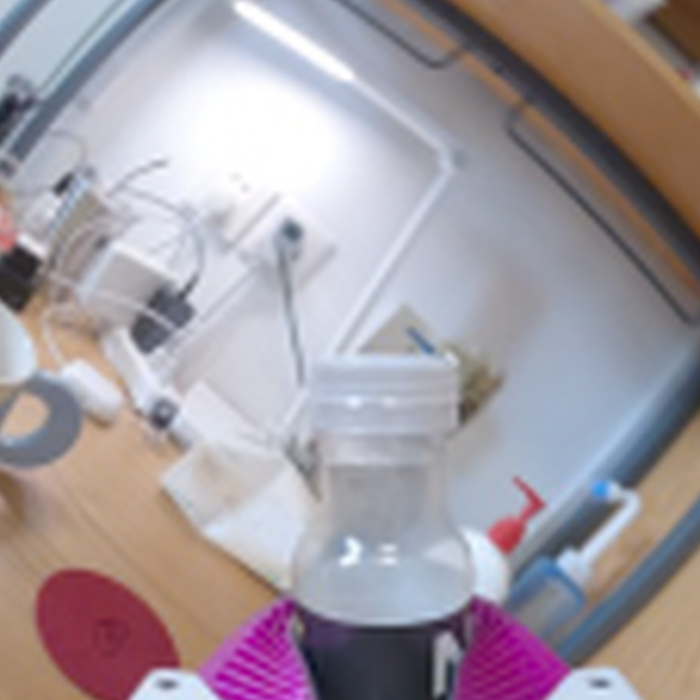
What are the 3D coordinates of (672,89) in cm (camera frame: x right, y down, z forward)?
(25.8, -21.7, 34.5)

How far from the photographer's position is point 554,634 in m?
0.465

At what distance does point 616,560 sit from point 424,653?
50.4cm

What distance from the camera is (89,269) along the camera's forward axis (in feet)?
1.684

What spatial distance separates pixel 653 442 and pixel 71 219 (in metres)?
0.697

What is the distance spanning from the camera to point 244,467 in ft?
1.348

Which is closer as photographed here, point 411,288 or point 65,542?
point 65,542

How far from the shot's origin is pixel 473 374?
0.459m

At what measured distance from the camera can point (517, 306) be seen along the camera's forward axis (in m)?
0.622

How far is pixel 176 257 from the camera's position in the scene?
24.36 inches

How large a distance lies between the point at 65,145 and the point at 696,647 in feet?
2.995

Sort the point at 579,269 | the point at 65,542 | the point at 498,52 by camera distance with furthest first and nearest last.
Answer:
the point at 579,269
the point at 498,52
the point at 65,542

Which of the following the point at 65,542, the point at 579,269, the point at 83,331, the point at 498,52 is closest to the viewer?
the point at 65,542

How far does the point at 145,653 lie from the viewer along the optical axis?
0.802 feet

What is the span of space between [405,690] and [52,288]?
1.740 ft

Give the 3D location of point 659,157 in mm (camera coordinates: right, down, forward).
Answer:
(299, -192, 441)

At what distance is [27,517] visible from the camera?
0.261 meters

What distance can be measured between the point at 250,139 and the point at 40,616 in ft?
1.866

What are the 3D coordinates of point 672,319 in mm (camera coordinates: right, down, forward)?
(415, -45, 612)

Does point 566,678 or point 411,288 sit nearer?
point 566,678

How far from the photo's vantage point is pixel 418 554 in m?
0.109

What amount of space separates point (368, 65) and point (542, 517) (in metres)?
0.612

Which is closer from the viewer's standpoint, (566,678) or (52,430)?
(566,678)
